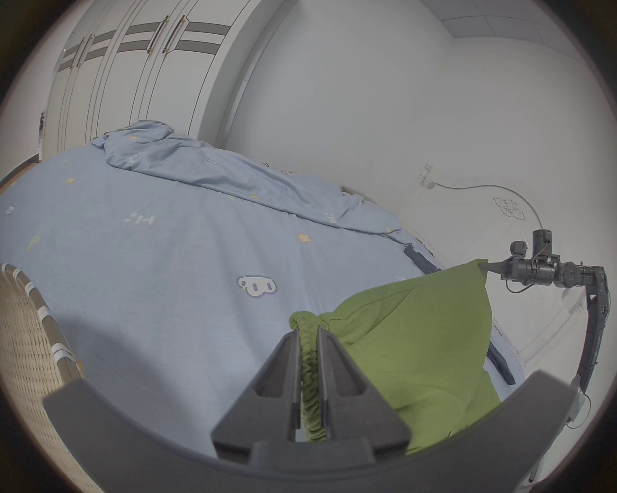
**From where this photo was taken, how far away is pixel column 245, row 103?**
Estimated at 98.0 centimeters.

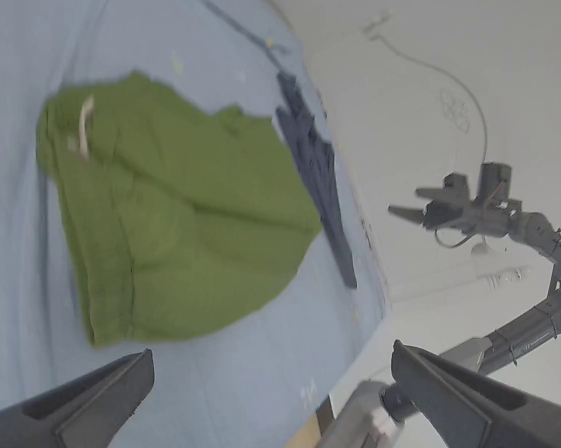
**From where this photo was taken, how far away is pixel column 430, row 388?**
Estimated at 6.7 centimeters.

